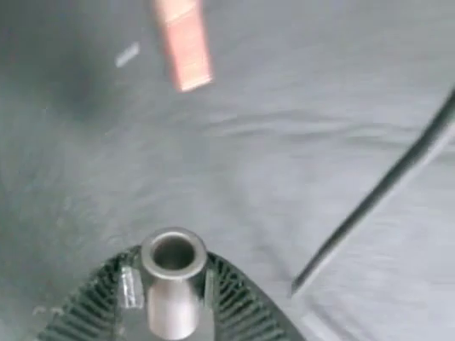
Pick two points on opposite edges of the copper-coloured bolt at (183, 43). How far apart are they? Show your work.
True size ≈ 1.6 cm
Opposite edges: (163, 46), (206, 40)
Size in pixels = √((206 - 163)² + (46 - 40)²) = 43 px
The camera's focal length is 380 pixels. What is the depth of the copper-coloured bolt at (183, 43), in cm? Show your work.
Distance = focal length · true size / size in pixels = 380 · 1.6 / 43 = 14.1 cm
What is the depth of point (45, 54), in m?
0.149
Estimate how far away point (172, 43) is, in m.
0.146
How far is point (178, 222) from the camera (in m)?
0.189
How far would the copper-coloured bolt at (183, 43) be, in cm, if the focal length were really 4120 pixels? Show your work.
Distance = focal length · true size / size in pixels = 4120 · 1.6 / 43 = 153.3 cm
